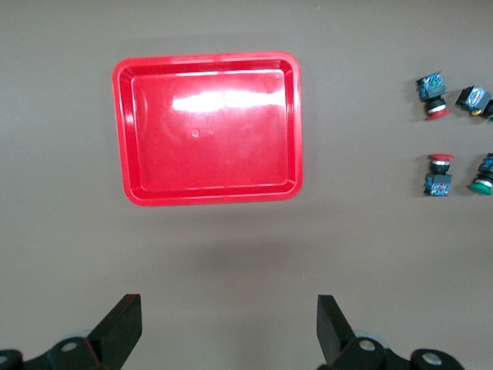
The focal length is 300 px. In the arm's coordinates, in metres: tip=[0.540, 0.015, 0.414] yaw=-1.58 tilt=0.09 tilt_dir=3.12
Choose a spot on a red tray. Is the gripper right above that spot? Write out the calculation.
Red tray: pixel (209, 123)
Going straight down, the gripper lands at: (243, 182)
Error right in the picture ≈ -0.060 m
Error up in the picture ≈ 0.113 m
Picture right, in the arm's axes = (cos(yaw), sin(yaw)) = (cos(-1.58), sin(-1.58)) = (-0.009, -1.000)
Picture up, in the arm's axes = (-sin(yaw), cos(yaw)) = (1.000, -0.009)
Move = error right * picture right + error up * picture up = -0.060 * (-0.009, -1.000) + 0.113 * (1.000, -0.009) = (0.114, 0.059) m
Goal = tip + move = (0.540, 0.015) + (0.114, 0.059) = (0.654, 0.074) m
Distance to move = sqrt(0.114^2 + 0.059^2) = 0.128 m
Lined up (within 0.02 m)? 0.128 >= 0.02, so no
